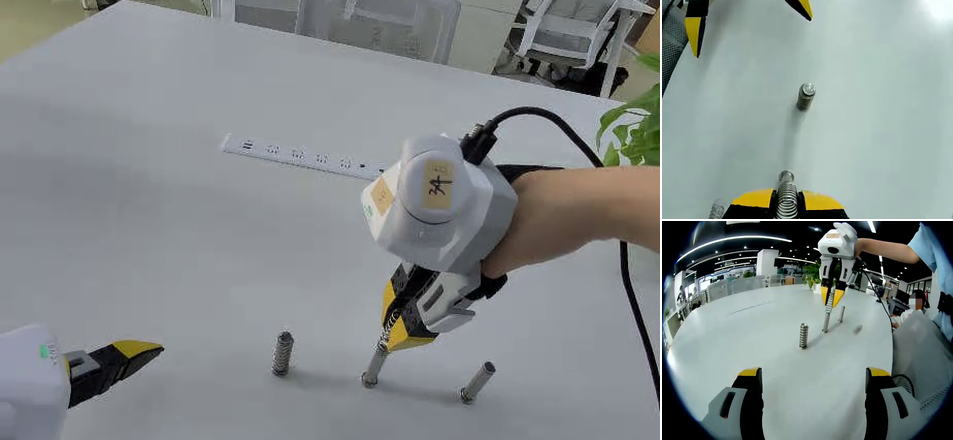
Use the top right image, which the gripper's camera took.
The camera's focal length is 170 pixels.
The spring seen at (786,203) and pixel (853,71) sit about 0.198 metres from each other.
Comparing pixel (791,124) and the spring seen at (786,203), the more distant object is pixel (791,124).
Measured from the camera, pixel (786,137) is 0.205 metres away.
From where the picture was taken, pixel (684,75) is about 0.204 metres away.
Between pixel (685,147) and pixel (853,71), the one closer to the camera is pixel (685,147).
A string stretched from pixel (684,75) to pixel (786,137) would measure 0.176 metres.
As far as I can tell, pixel (785,106) is 0.214 metres from the camera.
